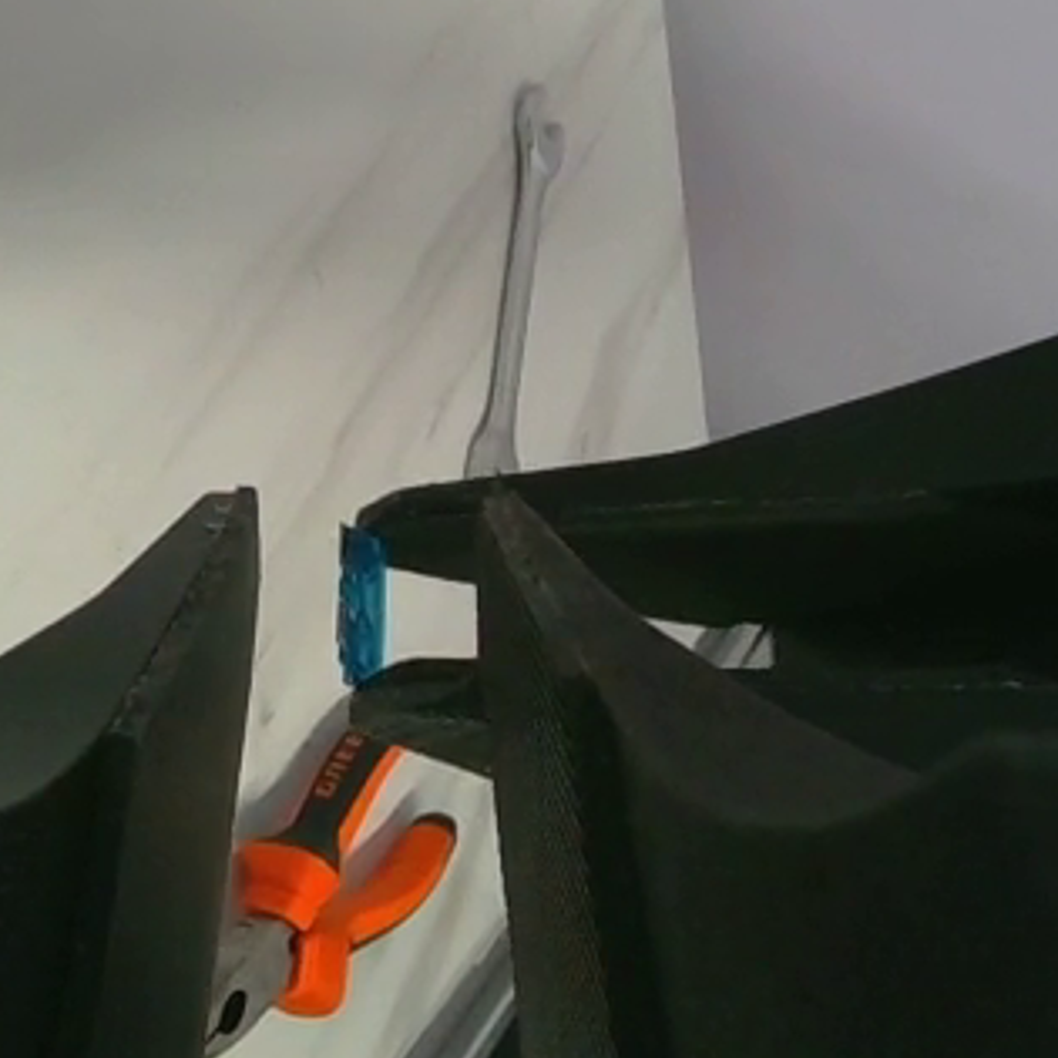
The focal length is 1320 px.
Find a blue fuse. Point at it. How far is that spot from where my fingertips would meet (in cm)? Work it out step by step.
Where the fingertips would meet: pixel (306, 506), depth ≈ 15.0 cm
Blue fuse: pixel (367, 599), depth ≈ 17.0 cm
Forward = object depth − fingertip depth = 17.0 − 15.0 = 2.0 cm
Right of the fingertips ≈ 0.7 cm
Down from the fingertips ≈ 1.4 cm
Total distance = √(forward² + right² + down²) = √(2.0² + 0.7² + 1.4²) = 2.5 cm
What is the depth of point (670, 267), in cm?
67.7
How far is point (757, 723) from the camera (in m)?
0.083
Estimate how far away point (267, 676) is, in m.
0.350
